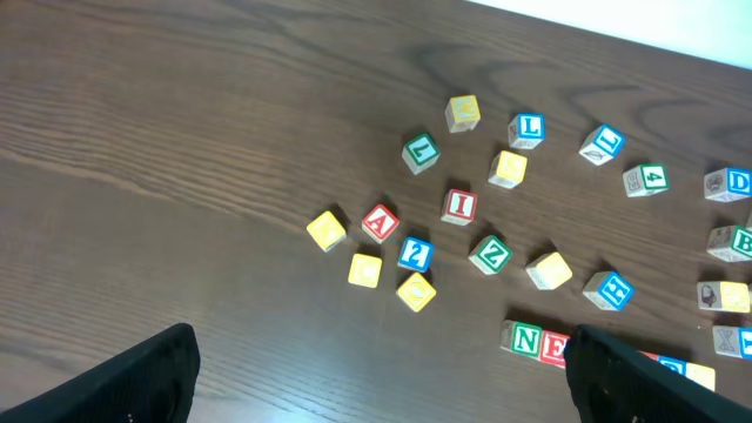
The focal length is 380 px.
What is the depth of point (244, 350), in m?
0.40
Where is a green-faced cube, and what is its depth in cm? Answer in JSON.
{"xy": [489, 257], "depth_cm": 40.0}
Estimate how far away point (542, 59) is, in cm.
48.8
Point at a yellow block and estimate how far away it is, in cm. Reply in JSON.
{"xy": [416, 291], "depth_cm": 39.1}
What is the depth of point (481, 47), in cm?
48.7
